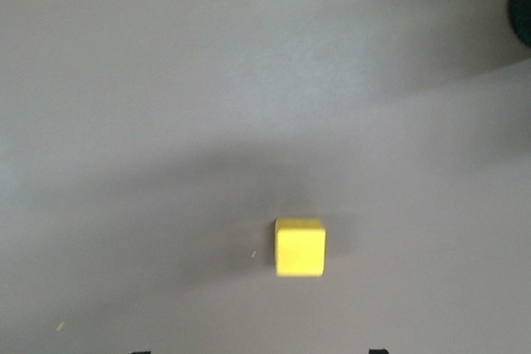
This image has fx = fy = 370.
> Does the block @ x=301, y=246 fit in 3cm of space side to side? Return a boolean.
False
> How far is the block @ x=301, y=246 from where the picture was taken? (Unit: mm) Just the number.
389
